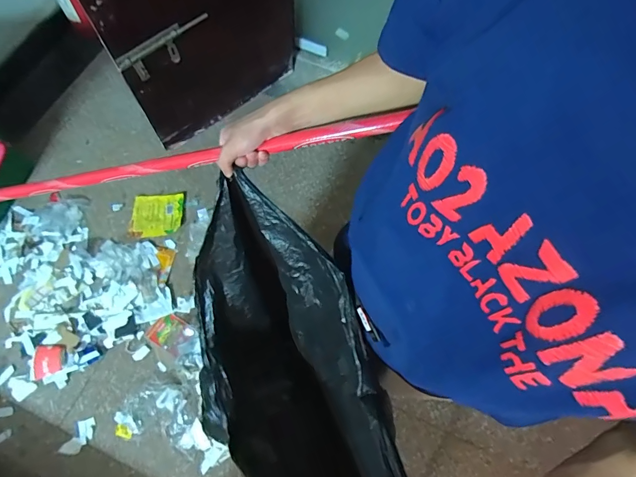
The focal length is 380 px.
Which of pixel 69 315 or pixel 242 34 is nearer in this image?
pixel 69 315

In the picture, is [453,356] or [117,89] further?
[117,89]

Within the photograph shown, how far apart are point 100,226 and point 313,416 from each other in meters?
1.229

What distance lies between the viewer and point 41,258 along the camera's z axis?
142.9 cm

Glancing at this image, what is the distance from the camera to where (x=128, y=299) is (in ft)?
4.521

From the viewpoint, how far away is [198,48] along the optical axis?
1.370 m

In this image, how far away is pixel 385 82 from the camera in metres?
0.478

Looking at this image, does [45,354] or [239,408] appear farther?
[45,354]

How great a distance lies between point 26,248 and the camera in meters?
1.451

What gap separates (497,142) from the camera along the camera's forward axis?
0.747ft

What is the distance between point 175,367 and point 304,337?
80.5cm

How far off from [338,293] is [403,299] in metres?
0.184

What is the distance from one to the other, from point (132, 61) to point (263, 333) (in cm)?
97.4

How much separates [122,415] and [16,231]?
83.3 centimetres

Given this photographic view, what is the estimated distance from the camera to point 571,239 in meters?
0.216

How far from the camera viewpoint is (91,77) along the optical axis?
1.706 metres

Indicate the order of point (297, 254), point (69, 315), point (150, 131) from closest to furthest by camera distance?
point (297, 254), point (69, 315), point (150, 131)

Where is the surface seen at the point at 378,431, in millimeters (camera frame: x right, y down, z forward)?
(76, 243, 483)

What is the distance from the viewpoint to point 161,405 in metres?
1.288

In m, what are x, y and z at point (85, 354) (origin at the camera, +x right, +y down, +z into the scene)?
(-0.805, 0.401, 1.325)

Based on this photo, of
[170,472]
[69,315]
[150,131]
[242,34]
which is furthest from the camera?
[150,131]

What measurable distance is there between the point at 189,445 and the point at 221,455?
10.9cm

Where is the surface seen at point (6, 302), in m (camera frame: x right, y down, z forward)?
(-1.125, 0.232, 1.382)
